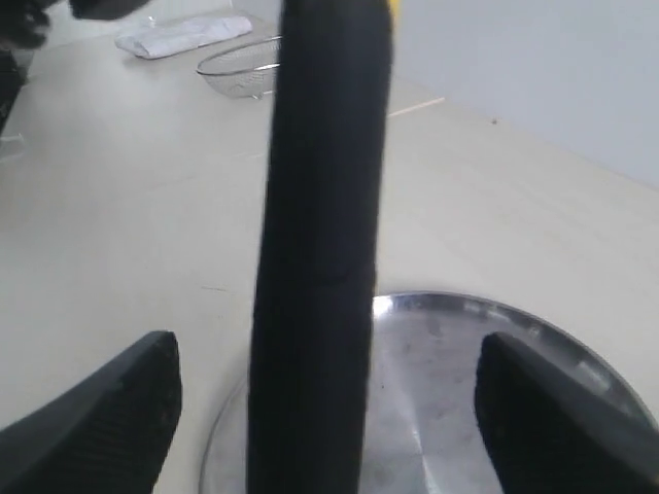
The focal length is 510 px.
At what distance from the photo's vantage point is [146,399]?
0.279 feet

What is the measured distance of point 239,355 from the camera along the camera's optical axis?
397 millimetres

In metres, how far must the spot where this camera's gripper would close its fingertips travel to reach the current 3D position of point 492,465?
0.045

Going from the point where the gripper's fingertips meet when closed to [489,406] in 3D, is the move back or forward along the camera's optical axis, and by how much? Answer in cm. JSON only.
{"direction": "back", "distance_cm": 3.3}

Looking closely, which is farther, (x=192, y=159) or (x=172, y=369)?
(x=192, y=159)

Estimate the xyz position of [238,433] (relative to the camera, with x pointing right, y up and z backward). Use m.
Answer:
(-0.057, -0.133, -0.328)

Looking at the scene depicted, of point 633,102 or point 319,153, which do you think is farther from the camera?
point 633,102

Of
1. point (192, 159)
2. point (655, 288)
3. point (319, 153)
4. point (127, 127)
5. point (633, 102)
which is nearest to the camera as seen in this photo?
point (319, 153)

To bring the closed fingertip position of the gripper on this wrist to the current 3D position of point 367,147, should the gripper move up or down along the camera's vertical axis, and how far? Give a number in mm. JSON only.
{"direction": "up", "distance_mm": 43}

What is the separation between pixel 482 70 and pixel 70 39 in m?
1.481

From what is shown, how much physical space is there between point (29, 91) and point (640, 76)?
1.227 meters

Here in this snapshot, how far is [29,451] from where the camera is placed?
6.9 cm

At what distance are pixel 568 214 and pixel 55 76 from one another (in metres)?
1.246

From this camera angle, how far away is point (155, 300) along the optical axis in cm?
47.0

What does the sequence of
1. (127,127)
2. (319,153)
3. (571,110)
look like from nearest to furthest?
(319,153) < (571,110) < (127,127)

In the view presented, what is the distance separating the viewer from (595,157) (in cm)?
55.7

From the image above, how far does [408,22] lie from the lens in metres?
0.802

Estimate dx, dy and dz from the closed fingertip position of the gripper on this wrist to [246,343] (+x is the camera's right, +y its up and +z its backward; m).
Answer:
(-0.065, -0.061, -0.287)

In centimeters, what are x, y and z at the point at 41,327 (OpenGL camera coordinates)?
(-25.8, -9.1, -46.1)

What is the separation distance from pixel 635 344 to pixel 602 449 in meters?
0.338

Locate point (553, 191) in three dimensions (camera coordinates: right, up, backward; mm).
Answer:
(233, 36, -528)

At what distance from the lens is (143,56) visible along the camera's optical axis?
1.297 m

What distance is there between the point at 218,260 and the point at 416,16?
0.506 m

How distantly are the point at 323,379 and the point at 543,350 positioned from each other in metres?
0.318

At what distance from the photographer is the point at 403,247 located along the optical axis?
1.589ft

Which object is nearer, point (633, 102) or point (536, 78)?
point (633, 102)

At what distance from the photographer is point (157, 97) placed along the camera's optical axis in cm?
100.1
